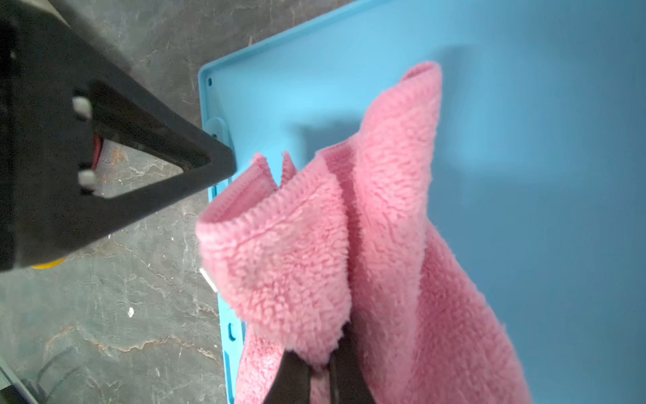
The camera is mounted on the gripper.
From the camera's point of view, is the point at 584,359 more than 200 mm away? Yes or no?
no

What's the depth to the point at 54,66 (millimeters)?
Maybe 68 mm.

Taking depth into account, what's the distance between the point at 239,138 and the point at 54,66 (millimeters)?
approx 73 mm

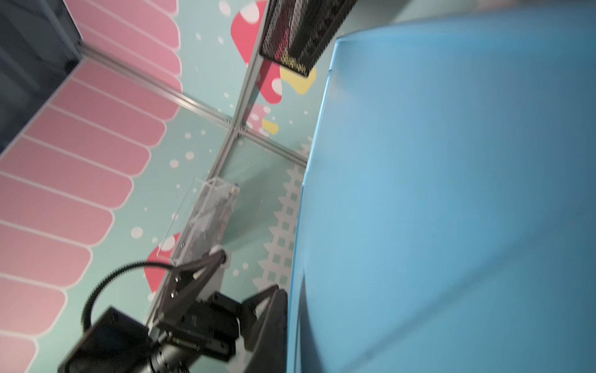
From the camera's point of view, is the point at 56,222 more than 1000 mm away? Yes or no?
no

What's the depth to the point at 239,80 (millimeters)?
Maybe 699 mm.

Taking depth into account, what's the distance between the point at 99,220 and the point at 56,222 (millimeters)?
approx 103 mm

